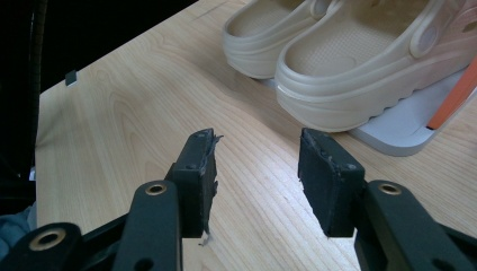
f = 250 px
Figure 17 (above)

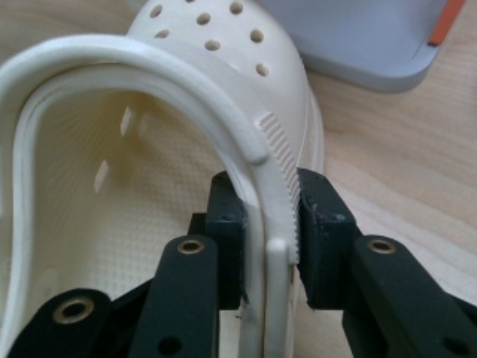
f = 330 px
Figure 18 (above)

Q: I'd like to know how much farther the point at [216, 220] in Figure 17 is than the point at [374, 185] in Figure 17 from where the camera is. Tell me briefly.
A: by 129 millimetres
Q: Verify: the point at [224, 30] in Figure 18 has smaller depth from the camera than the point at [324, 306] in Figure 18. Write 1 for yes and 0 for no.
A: 0
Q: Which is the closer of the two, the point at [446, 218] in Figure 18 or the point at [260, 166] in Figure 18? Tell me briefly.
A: The point at [260, 166] in Figure 18 sits closer.
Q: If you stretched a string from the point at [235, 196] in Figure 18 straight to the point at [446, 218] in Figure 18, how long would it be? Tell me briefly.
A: Looks like 118 millimetres.
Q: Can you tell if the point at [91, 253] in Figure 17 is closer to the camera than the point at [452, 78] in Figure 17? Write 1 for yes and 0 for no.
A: 1
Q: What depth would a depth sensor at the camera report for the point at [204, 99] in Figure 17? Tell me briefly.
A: The point at [204, 99] in Figure 17 sits about 302 millimetres away.
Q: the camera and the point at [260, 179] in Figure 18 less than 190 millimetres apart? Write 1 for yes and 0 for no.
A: 1
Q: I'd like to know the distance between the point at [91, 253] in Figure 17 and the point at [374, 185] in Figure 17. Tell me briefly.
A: ~78 millimetres
